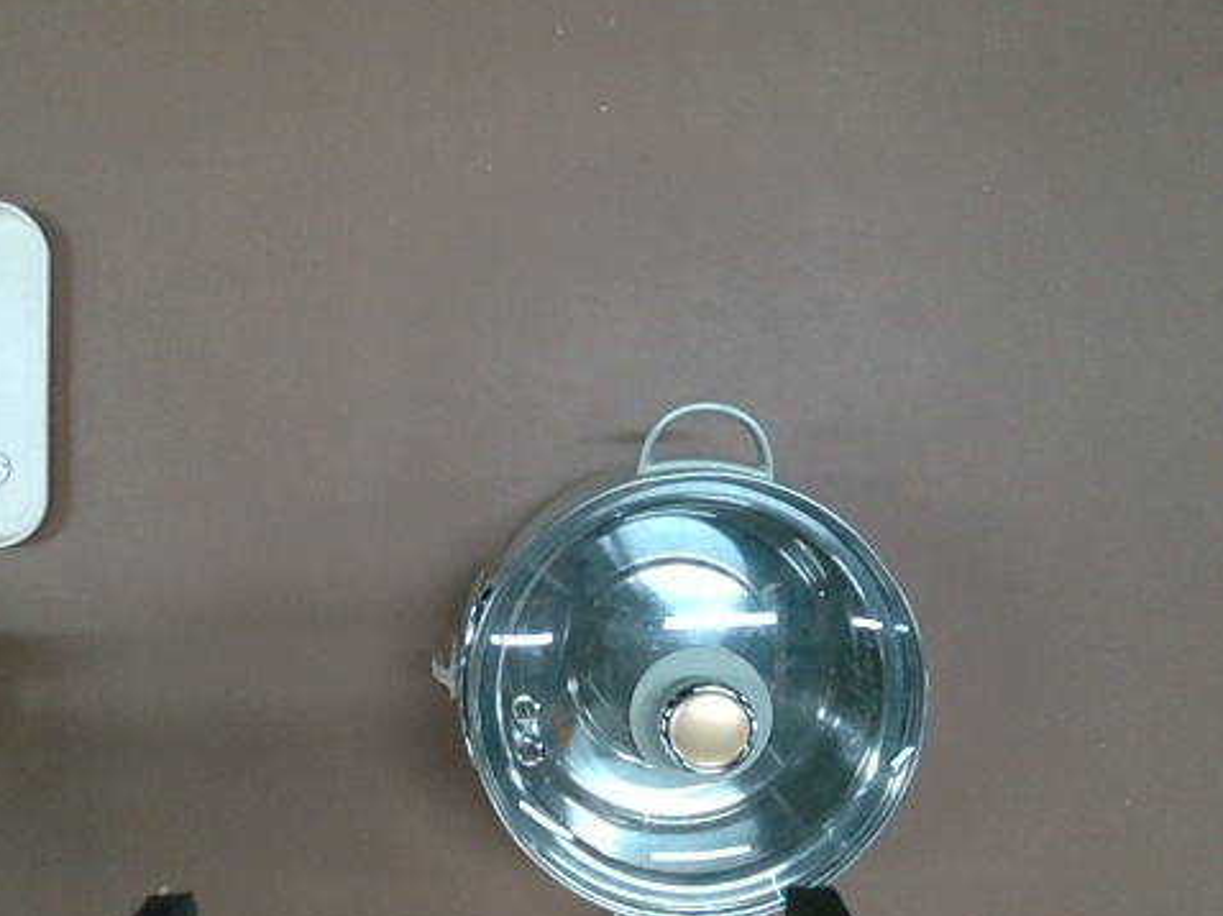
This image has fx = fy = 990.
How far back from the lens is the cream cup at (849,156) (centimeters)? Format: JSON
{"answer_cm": null}
How wide does the pot at (704,710) measure (centimeters)? Format: JSON
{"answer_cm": 24.0}
